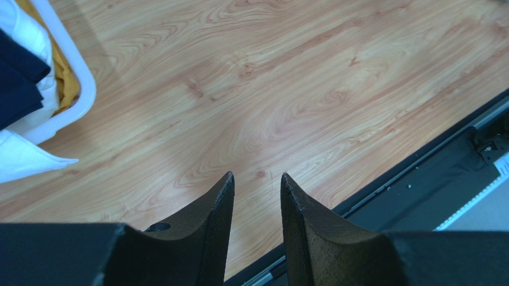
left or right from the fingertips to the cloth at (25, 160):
Left
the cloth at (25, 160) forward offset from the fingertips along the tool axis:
7.1 cm
